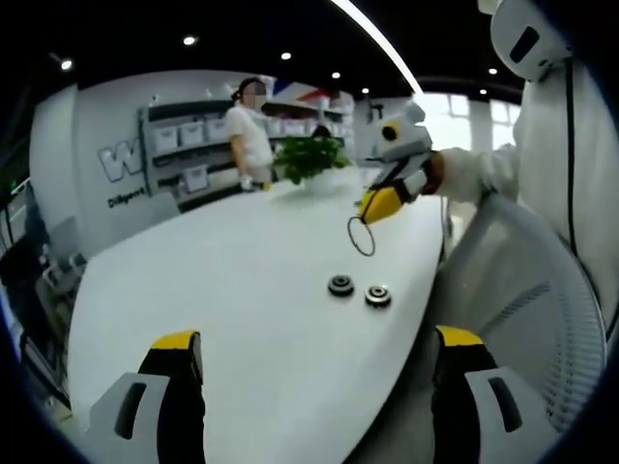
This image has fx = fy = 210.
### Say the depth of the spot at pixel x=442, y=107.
It's about 141.1 inches away.

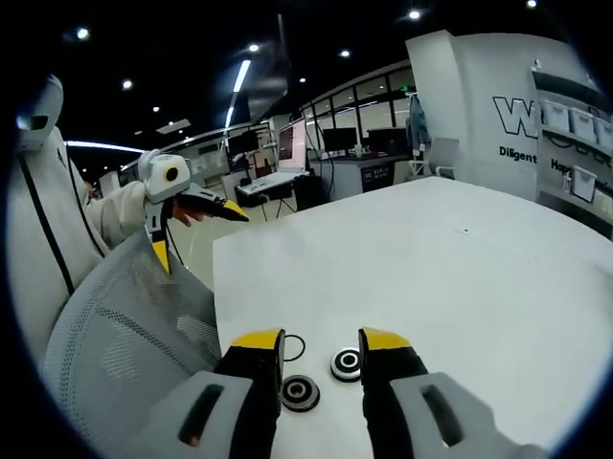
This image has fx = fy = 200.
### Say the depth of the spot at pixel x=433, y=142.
It's about 77.4 inches away.

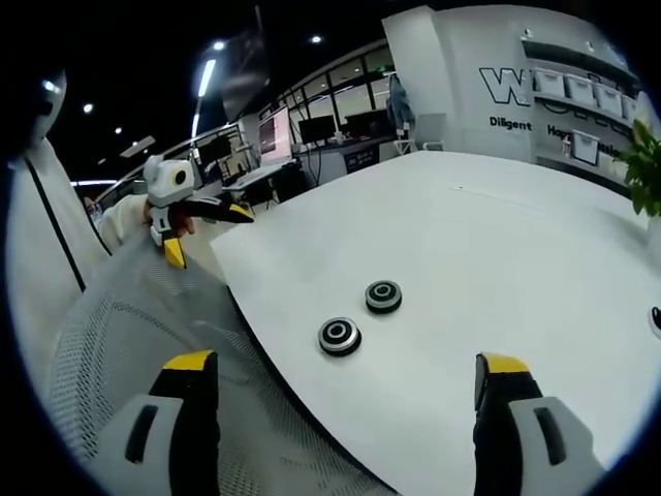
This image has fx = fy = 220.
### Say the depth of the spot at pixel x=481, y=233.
It's about 12.9 inches away.

